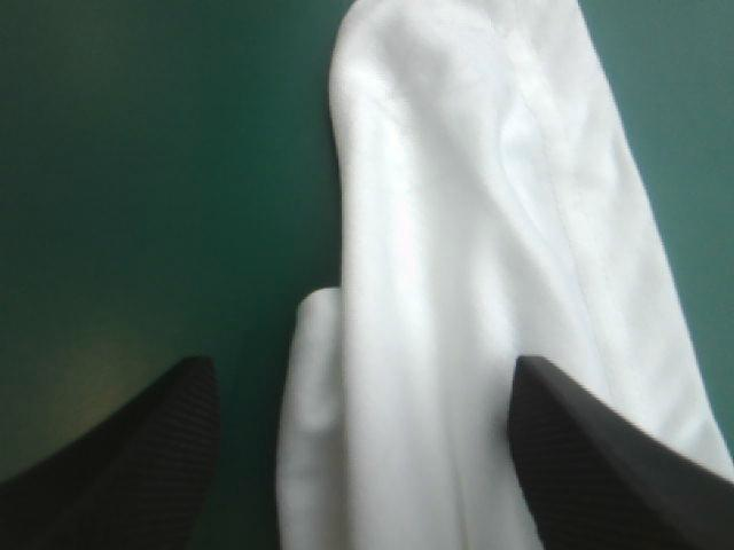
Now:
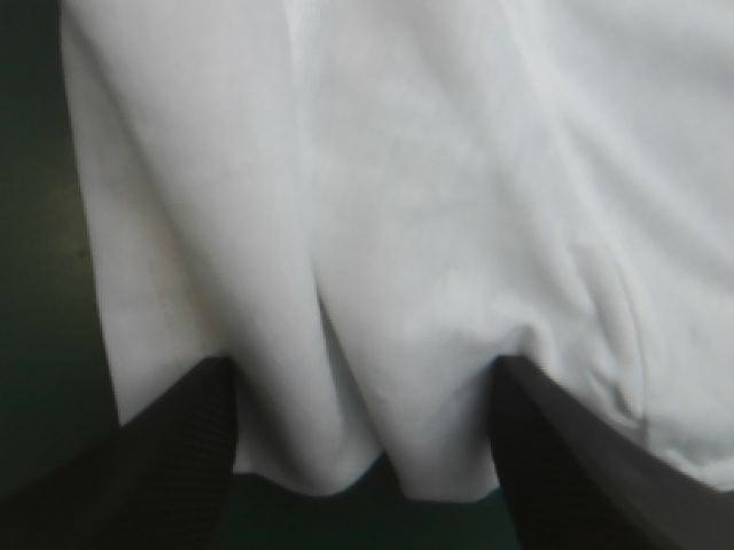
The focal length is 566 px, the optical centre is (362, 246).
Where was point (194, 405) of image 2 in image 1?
on the gripper
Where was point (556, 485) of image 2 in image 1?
on the gripper
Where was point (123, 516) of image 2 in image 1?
on the gripper
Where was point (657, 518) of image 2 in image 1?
on the gripper
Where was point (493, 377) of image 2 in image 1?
on the gripper
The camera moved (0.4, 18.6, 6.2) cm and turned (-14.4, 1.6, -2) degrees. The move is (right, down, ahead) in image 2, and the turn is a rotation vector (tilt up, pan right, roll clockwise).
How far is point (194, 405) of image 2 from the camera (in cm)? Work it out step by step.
In image 1: it moves with the camera, so can't triangulate
Depth ≈ 9.5 cm
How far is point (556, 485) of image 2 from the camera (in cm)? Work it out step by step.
In image 1: it moves with the camera, so can't triangulate
Depth ≈ 8.6 cm
